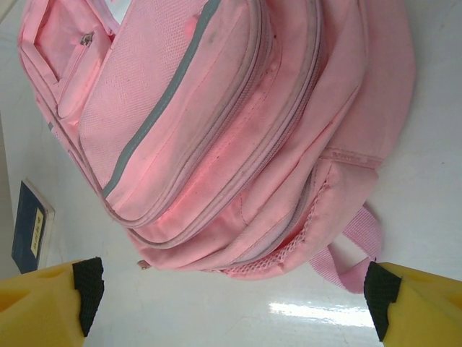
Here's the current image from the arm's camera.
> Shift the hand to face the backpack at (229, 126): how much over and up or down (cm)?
left 0.2 cm and up 1.6 cm
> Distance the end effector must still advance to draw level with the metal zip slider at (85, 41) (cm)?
24.1 cm
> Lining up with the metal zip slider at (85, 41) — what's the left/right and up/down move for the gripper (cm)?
left 14.9 cm and up 6.5 cm
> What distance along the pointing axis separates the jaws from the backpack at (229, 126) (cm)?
11.1 cm
